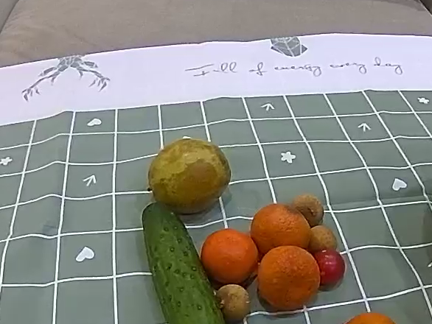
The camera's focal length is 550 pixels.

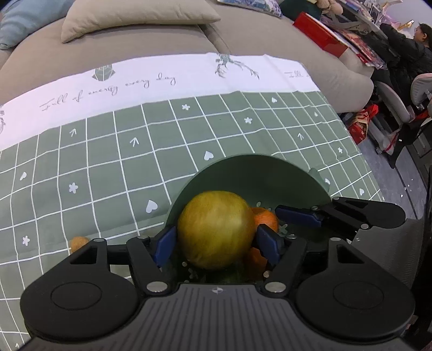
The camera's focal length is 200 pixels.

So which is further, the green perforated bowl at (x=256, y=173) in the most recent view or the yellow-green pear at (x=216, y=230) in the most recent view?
green perforated bowl

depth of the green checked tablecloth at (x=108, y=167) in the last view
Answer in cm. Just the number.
23.7

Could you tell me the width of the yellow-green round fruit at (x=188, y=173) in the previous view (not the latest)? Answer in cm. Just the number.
6.2

